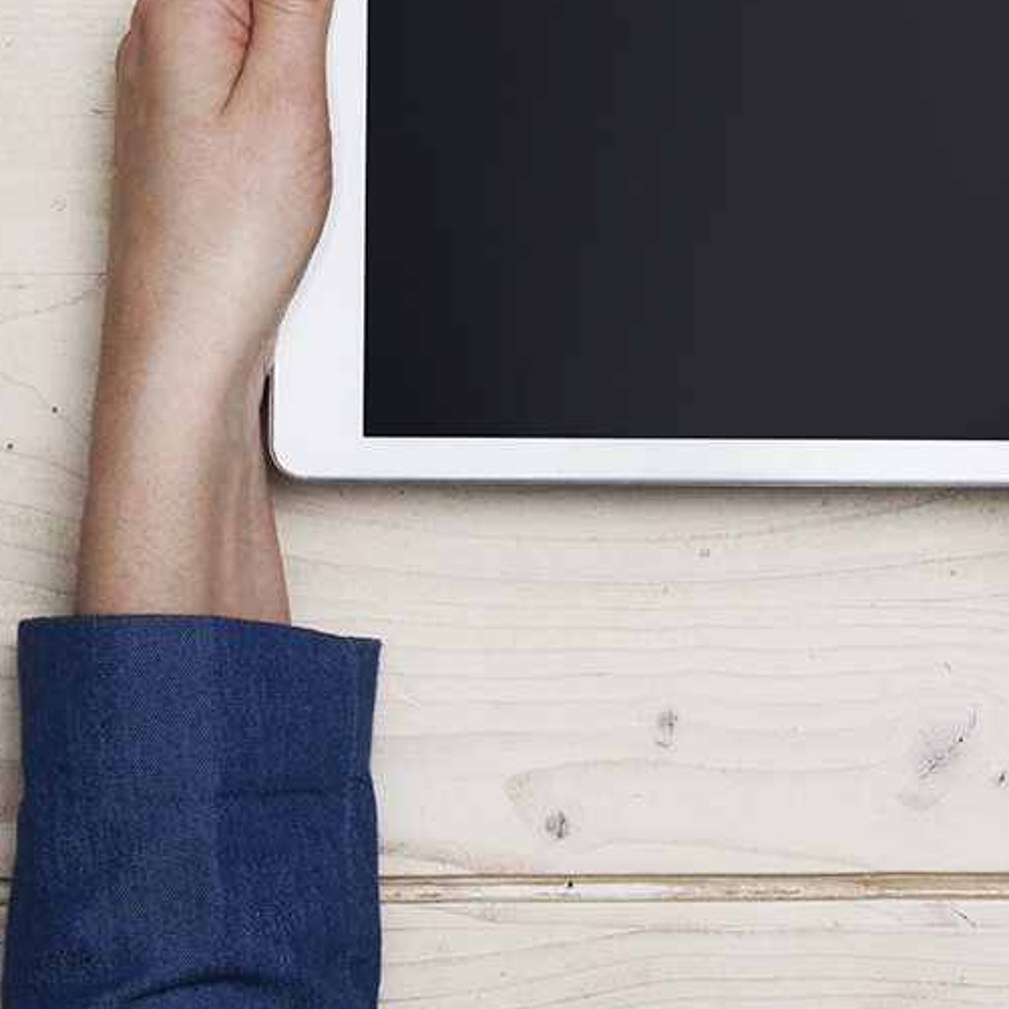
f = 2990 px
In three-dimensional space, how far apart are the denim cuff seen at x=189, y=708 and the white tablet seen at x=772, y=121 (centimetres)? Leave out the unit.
20.1
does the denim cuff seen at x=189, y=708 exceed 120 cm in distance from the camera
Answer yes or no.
no
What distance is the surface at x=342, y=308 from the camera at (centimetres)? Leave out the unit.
72.8
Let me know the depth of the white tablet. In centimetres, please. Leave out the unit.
72.5
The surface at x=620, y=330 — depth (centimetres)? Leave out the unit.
72.5
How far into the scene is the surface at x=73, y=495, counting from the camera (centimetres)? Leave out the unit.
75.2
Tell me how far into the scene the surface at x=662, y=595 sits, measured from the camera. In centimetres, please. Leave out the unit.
74.8
